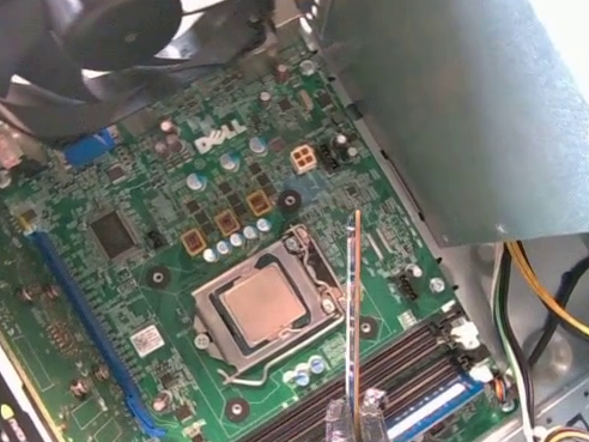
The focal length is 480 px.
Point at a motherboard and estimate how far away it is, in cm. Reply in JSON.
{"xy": [152, 267], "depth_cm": 23.2}
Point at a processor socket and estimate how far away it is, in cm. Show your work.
Location: (263, 307)
Edge pixels: (211, 341), (328, 266)
Size in the image = sqrt((328 - 211)**2 + (341 - 266)**2) = 139 px
Physical size ~ 6.8 cm
Depth = focal length * physical size / size in the image = 480 * 6.8 / 139 = 23.5 cm
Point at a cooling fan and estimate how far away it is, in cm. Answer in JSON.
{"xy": [67, 34], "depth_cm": 13.0}
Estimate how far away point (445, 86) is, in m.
0.165
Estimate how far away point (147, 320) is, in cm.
23.0
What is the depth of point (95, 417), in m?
0.180
